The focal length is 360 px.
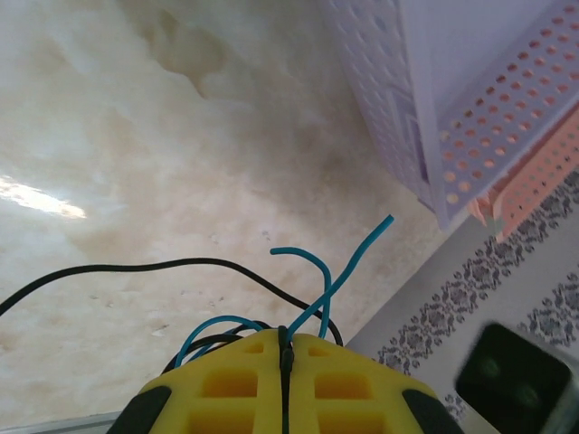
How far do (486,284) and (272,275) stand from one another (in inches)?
19.98

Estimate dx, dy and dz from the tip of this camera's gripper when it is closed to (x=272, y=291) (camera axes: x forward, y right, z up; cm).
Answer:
(26.8, -1.2, -3.8)

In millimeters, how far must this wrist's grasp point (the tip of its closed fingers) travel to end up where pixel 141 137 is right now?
134

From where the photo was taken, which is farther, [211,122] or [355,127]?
[355,127]

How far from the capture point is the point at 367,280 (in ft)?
1.70

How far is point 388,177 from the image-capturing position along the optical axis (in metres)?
0.36

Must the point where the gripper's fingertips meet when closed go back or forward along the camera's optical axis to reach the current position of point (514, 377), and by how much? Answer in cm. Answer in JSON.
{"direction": "forward", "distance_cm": 5.8}

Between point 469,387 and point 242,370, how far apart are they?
142 mm

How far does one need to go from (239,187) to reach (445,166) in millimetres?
192

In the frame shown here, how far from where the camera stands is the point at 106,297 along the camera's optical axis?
229 mm

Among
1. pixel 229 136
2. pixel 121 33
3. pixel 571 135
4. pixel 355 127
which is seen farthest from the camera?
pixel 571 135

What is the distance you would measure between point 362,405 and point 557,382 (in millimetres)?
128

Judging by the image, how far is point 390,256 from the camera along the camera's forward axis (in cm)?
51.3

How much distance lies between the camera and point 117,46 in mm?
147

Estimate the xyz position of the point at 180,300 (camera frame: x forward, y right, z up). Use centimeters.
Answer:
(27.9, -8.1, -6.3)

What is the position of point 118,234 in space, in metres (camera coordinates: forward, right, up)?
(0.205, -0.096, -0.008)

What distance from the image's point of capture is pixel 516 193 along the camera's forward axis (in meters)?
0.51

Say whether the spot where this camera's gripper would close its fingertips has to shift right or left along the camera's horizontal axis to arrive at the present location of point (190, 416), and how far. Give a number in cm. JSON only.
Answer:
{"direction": "left", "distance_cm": 1.6}

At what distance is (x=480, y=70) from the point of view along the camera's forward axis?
33.1 cm

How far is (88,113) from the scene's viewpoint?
15.6 cm

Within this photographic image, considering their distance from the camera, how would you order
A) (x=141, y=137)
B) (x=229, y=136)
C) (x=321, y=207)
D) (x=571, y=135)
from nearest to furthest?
(x=141, y=137) → (x=229, y=136) → (x=321, y=207) → (x=571, y=135)

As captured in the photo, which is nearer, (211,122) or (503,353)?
(503,353)

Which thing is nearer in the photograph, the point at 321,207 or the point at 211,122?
the point at 211,122

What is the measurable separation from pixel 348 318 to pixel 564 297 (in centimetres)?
37.4

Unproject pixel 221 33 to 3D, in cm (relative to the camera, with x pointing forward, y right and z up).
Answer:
(17.0, -3.0, 9.0)

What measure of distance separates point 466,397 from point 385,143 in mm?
177

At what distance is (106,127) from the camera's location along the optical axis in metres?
0.16
